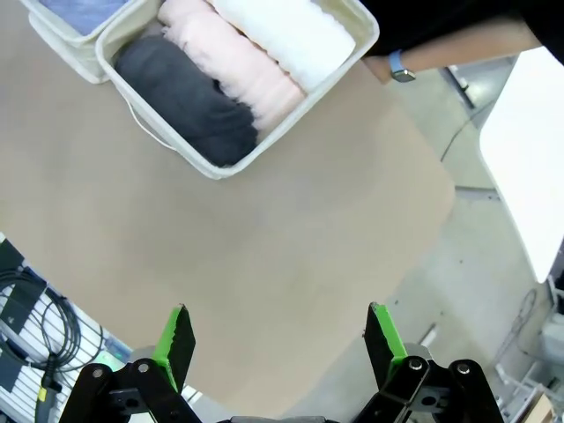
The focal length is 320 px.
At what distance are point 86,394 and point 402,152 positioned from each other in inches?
21.77

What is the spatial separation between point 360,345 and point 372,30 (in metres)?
1.634

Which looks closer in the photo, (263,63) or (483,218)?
(263,63)

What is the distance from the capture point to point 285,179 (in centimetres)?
47.1

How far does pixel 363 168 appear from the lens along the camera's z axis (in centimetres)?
50.7

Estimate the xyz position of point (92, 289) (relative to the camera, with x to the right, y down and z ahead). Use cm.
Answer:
(-27.7, 10.3, 40.5)

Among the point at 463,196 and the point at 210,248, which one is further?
the point at 463,196

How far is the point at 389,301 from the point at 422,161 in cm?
134.5

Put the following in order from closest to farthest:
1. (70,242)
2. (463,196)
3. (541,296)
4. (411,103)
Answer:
(70,242) < (463,196) < (411,103) < (541,296)

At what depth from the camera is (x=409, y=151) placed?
530 millimetres

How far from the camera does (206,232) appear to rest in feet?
1.465

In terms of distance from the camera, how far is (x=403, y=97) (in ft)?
5.100

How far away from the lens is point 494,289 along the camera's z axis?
204.6 centimetres

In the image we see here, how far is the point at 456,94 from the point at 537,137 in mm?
1173

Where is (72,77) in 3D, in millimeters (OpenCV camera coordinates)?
(-303, -205, 360)

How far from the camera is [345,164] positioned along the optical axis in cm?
49.7

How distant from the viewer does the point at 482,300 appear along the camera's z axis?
2.009m

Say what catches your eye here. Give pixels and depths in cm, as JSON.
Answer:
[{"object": "watch", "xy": [401, 66], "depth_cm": 52.2}, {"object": "dark grey roll", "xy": [186, 98], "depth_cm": 34.1}]
